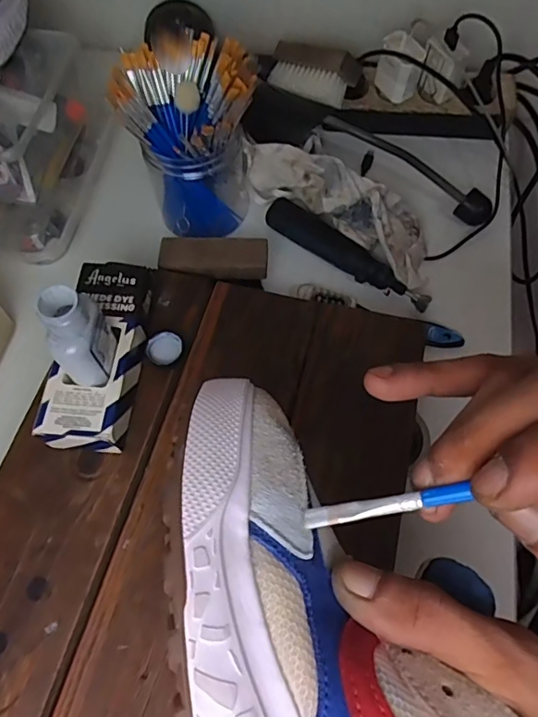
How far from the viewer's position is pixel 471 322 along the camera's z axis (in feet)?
1.821

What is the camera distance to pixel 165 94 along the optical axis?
44.2 cm

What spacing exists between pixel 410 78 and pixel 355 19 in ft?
0.490

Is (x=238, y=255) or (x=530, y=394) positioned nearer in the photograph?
(x=530, y=394)

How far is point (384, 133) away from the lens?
1.890 feet

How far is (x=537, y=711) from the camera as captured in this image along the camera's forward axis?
0.530 feet

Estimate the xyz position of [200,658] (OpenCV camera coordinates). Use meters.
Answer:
(-0.020, 0.086, 0.149)

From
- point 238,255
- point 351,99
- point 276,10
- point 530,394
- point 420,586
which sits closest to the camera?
point 530,394

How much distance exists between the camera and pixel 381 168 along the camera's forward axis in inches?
21.85

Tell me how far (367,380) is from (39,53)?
0.495m

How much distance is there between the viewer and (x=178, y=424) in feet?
1.278

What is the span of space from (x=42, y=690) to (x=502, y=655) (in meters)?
0.276

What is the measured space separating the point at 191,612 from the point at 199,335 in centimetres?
28.4

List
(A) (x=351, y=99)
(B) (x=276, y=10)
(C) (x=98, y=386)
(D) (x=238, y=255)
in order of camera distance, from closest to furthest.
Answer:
1. (C) (x=98, y=386)
2. (D) (x=238, y=255)
3. (A) (x=351, y=99)
4. (B) (x=276, y=10)

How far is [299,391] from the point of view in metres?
0.391

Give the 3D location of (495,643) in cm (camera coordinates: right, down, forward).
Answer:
(7.2, 9.0, 16.5)

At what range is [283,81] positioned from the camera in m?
0.551

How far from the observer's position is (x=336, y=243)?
1.605 feet

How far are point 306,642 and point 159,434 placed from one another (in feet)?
0.807

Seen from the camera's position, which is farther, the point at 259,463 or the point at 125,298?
the point at 125,298

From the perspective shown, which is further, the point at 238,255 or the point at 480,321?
the point at 480,321

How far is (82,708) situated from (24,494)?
13.9cm

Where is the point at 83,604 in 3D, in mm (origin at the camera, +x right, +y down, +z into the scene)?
(-119, 158, 334)
